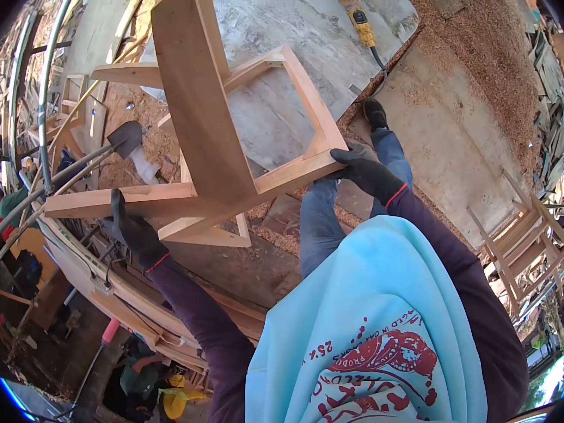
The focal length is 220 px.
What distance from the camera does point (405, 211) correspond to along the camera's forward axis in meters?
0.345

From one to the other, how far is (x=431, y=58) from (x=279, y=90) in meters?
0.868

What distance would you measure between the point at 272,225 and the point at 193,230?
0.900 metres

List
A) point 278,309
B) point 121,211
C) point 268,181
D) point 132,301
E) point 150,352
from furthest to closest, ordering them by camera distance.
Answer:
point 150,352 > point 132,301 > point 268,181 > point 121,211 > point 278,309

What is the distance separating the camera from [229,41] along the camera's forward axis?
587 millimetres

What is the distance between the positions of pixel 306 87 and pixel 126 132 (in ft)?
5.068

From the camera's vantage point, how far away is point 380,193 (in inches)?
15.49

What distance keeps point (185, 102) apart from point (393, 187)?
1.239ft

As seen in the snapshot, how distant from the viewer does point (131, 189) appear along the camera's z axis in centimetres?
32.7

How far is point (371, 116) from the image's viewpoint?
94.4cm

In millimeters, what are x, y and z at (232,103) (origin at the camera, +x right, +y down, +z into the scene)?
(-184, -397, 714)

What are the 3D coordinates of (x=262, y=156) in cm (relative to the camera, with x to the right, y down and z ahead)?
(-7.9, -21.7, 84.1)

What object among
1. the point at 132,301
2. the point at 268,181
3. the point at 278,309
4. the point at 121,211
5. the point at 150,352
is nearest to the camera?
the point at 278,309

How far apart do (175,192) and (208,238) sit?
0.285m

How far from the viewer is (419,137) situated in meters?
0.985

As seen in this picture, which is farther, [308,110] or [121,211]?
[308,110]

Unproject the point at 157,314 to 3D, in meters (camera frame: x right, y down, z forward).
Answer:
(-0.614, 0.510, 0.851)

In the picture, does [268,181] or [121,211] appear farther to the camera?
[268,181]

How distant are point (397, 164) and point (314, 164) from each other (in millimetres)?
435

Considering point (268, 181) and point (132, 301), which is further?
point (132, 301)

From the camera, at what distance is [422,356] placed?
11.0 cm

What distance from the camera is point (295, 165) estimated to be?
447 mm

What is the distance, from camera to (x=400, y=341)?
128mm
